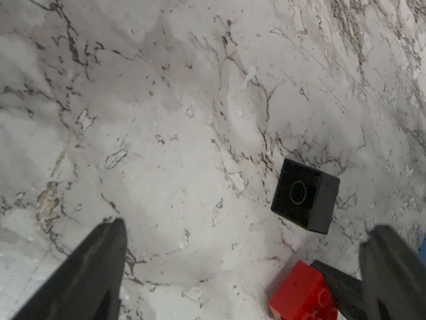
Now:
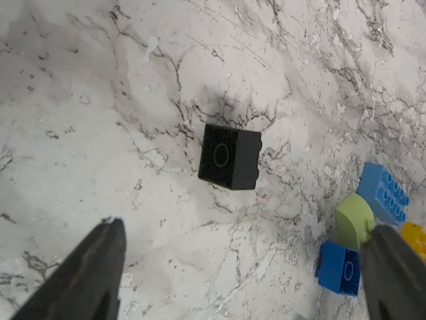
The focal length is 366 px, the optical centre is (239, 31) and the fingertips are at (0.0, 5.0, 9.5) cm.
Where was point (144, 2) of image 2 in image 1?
[250, 32]
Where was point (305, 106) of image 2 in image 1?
[375, 161]
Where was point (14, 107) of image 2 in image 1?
[136, 107]
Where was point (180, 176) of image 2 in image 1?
[256, 204]
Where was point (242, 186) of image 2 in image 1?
[317, 229]
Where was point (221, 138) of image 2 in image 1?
[299, 176]
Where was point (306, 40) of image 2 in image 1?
[384, 94]
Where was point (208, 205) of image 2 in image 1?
[275, 240]
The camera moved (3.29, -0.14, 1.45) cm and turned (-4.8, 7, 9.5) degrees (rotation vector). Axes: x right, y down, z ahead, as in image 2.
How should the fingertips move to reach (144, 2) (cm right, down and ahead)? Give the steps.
Match in image 1: (250, 32)
Lens distortion: small
With the camera's turn undone = (250, 32) rotated by (4.8, -7, -9.5) degrees = (203, 3)
Parallax in x = 203 − 144 = 59 px
Pixels from centre = 203 − 239 = -36 px
Depth = (focal length × move right − pixels from centre × move ahead) ÷ parallax = (366 × 3.29 − (-36) × 1.45) ÷ 59 = (1204.14 − (-52.2)) ÷ 59 = 1256.34 ÷ 59 = 21.3 cm
Right of the camera = (x − centre x) × depth ÷ focal length = (144 − 239) × 21.3 ÷ 366 = -5.5 cm
Down from the camera = (y − centre y) × depth ÷ focal length = (2 − 31) × 21.3 ÷ 366 = -1.7 cm
Offset = (right, down, depth) − fingertips = (-5.5, -1.7, 21.3) − (0.0, 5.0, 9.5) = (-5.5, -6.7, 11.8) cm
If I closed now, would that point be between the fingertips? no
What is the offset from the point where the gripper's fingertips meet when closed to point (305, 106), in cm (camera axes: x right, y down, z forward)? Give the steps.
Match in image 1: (375, 161)
Lens distortion: small
With the camera's turn undone = (375, 161) rotated by (4.8, -7, -9.5) degrees = (339, 104)
Parallax in x = 339 − 305 = 34 px
Pixels from centre = 339 − 239 = 100 px
Depth = (focal length × move right − pixels from centre × move ahead) ÷ parallax = (366 × 3.29 − 100 × 1.45) ÷ 34 = (1204.14 − 145) ÷ 34 = 1059.14 ÷ 34 = 31.2 cm
Right of the camera ≈ 5.6 cm
Down from the camera ≈ 6.0 cm
Offset = (right, down, depth) − fingertips = (5.6, 6.0, 31.2) − (0.0, 5.0, 9.5) = (5.6, 1.0, 21.7) cm
If I closed now, would that point be between the fingertips? no
